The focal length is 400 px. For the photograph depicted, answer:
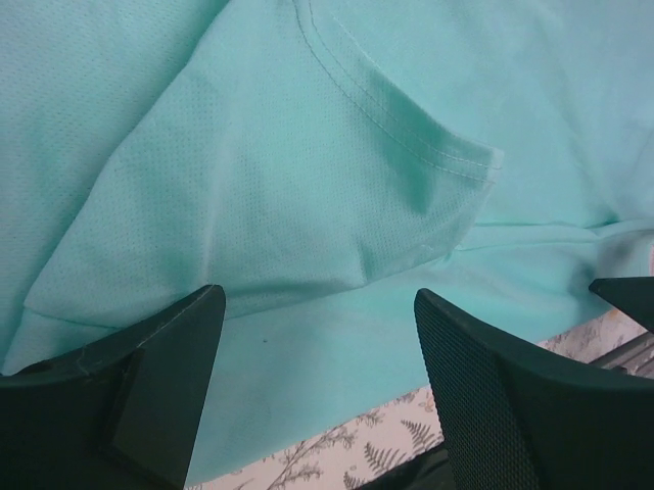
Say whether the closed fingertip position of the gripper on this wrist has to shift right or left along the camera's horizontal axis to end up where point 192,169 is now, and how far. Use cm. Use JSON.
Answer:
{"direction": "left", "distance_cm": 4.0}

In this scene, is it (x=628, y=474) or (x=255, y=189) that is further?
(x=255, y=189)

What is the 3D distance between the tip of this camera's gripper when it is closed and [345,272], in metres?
0.035

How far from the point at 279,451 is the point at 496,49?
0.240 m

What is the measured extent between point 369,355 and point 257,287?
0.081m

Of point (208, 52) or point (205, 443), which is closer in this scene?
point (208, 52)

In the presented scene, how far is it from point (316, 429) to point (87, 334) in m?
0.118

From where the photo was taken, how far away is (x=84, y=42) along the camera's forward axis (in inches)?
4.47

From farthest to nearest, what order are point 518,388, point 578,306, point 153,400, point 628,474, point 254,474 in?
point 578,306 → point 254,474 → point 153,400 → point 518,388 → point 628,474

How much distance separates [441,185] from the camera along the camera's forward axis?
0.646 feet

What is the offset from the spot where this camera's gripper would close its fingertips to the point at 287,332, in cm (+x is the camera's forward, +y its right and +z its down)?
(2.8, -1.2, 1.9)

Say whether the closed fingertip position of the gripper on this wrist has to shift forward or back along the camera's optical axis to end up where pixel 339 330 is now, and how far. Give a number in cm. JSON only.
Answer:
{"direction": "forward", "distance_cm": 4.4}

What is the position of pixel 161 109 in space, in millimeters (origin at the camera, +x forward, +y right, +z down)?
(124, -49, -43)

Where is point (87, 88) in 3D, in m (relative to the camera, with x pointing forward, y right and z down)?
(0.117, -0.068, -0.047)

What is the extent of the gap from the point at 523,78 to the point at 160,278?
23.5 centimetres

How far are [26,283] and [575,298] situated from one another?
379 millimetres

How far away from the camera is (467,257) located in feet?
0.784

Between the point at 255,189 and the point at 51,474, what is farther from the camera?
the point at 255,189

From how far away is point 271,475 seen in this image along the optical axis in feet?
0.630

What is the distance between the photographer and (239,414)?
6.74 inches

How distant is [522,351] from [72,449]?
86 millimetres

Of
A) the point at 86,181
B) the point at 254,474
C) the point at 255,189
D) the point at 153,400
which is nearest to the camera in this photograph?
the point at 153,400

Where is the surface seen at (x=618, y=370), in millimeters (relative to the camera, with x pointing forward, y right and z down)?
(499, 378, 153)

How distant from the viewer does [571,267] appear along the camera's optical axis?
32.1 cm

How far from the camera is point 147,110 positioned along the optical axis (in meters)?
0.128

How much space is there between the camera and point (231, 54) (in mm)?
133

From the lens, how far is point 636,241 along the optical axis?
0.386 meters
